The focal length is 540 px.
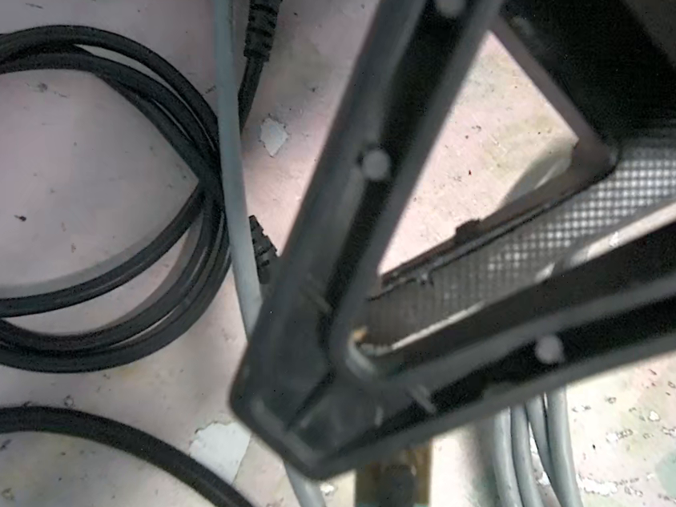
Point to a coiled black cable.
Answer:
(17, 187)

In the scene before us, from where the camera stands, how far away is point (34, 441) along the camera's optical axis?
17.1 centimetres

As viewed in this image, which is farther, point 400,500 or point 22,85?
point 22,85

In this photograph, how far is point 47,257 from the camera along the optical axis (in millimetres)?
178

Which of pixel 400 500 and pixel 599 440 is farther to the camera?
pixel 599 440

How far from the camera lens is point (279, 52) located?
0.646 ft

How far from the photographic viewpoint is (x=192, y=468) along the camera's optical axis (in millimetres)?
173

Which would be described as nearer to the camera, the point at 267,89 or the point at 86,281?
the point at 86,281

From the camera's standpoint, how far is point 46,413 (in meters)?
0.169

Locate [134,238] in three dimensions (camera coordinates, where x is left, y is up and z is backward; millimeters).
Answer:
(65, 5, -182)

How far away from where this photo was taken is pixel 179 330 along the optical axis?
0.581 feet

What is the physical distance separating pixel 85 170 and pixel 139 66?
3.7 cm

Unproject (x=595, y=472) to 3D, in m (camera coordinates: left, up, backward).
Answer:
(-0.097, -0.077, -0.196)

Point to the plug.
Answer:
(389, 492)

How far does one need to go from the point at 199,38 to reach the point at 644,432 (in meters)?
0.216

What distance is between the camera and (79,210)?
18.1 centimetres

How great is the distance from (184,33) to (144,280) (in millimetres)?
81

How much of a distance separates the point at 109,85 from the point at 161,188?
0.117 ft

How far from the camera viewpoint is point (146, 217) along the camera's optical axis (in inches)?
7.22
